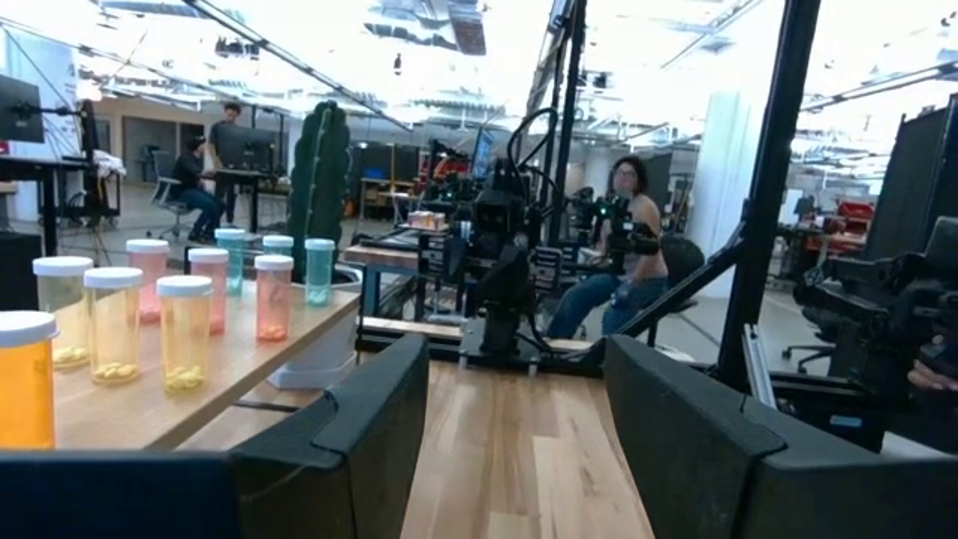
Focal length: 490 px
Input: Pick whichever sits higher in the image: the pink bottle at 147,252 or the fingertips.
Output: The pink bottle at 147,252 is higher in the image.
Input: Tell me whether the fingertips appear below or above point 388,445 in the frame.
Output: The fingertips appear above point 388,445 in the frame.
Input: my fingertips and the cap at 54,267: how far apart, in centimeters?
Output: roughly 30 cm
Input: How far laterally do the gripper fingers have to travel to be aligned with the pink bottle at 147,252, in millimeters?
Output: Estimate: 260 mm to the left.
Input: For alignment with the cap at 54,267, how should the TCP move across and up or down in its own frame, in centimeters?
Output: It's 25 cm to the left and 3 cm down in the gripper's frame.
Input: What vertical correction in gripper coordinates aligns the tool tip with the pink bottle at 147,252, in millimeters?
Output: Go 52 mm down.
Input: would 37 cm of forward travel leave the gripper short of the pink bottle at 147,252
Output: No
